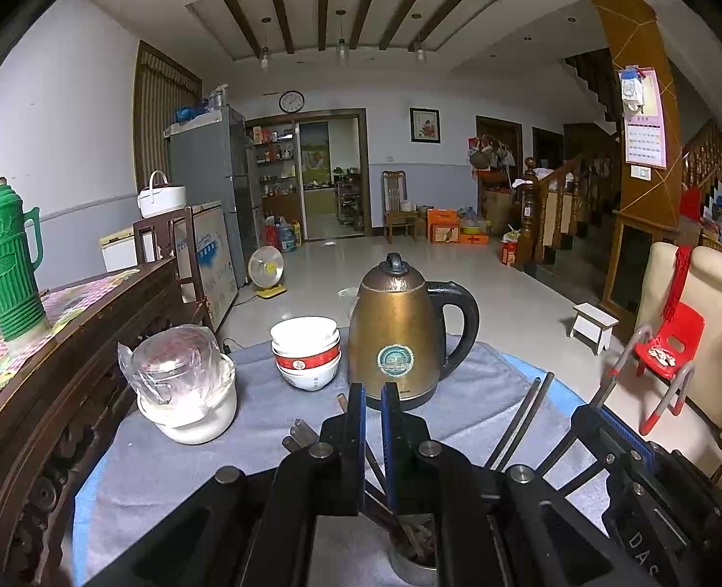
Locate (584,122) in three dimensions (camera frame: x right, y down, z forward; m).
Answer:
(4.055, -3.282, 3.662)

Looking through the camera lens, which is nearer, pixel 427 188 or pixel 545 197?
pixel 545 197

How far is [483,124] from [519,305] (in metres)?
3.678

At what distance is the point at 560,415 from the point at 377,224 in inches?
174.54

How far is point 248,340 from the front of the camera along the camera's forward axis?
1879 mm

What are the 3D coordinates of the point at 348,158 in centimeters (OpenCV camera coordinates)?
(-21.1, -218.2, 448.5)

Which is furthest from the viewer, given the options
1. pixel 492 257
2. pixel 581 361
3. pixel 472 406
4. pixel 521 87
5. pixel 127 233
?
pixel 521 87

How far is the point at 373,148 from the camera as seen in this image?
13.681 ft

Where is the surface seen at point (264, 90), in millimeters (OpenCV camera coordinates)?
(-1441, -3071, 3553)

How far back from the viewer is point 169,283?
725 mm

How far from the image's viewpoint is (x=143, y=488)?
0.923 feet

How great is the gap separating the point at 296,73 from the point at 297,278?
3.193 meters

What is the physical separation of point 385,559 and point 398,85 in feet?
16.476

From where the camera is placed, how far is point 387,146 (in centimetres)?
417.5

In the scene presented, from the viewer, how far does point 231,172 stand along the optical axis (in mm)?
2394

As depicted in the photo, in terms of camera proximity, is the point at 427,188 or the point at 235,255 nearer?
the point at 235,255

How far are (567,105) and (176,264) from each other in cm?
626.6

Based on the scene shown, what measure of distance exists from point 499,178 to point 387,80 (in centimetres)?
247.0

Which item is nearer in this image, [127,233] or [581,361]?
[127,233]

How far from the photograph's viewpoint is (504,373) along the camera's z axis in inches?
19.89

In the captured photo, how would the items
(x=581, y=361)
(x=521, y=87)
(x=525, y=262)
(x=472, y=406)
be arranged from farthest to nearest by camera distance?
(x=521, y=87) > (x=525, y=262) > (x=581, y=361) > (x=472, y=406)

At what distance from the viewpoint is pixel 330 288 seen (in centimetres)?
267.4

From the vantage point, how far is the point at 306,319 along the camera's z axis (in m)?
0.521
